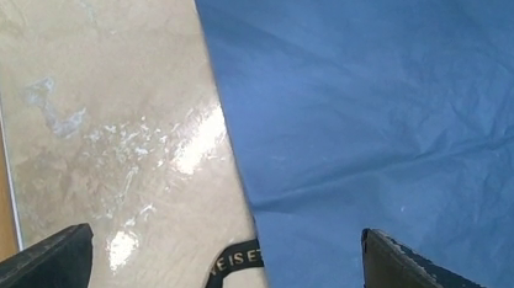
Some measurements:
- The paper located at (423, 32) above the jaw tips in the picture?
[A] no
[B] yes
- B
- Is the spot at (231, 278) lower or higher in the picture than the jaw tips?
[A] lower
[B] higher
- A
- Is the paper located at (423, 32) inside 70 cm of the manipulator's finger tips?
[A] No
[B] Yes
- B
